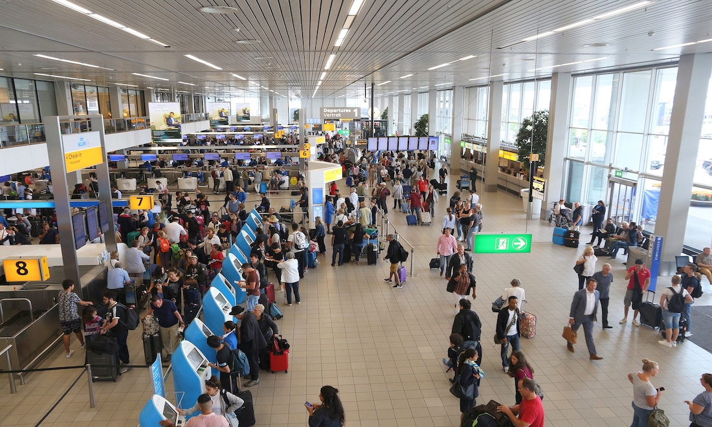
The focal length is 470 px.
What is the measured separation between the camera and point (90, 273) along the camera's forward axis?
31.2ft

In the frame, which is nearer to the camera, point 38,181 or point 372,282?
point 372,282

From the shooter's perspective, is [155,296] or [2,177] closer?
[155,296]

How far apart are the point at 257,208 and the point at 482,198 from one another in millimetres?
11457

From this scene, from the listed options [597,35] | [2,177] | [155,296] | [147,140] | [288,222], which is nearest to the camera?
[155,296]

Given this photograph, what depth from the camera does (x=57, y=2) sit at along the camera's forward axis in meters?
5.98

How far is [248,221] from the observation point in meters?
13.8

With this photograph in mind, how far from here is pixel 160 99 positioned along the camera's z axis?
37.7 meters

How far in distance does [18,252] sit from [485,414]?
10204mm

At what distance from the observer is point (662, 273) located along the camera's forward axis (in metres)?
12.4

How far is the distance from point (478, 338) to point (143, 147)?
23.3 m

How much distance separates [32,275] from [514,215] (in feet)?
53.7

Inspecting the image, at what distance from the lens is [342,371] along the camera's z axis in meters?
7.53

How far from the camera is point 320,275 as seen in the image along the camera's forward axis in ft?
40.0

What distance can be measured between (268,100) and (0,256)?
57339 millimetres

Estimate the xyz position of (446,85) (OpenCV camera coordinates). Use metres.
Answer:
(5.53, -7.83, 28.72)

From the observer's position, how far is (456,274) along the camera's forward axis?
9398mm

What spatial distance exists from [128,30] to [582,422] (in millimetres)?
9334

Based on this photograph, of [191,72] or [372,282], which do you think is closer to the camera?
[372,282]

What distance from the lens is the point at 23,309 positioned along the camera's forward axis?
888 cm

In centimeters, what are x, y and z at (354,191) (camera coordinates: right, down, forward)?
(-6, -79, 1650)

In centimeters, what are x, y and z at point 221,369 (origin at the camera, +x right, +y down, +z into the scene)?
(-175, 203, 610)

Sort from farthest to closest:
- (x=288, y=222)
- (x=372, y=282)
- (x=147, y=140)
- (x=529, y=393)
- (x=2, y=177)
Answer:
(x=147, y=140)
(x=2, y=177)
(x=288, y=222)
(x=372, y=282)
(x=529, y=393)
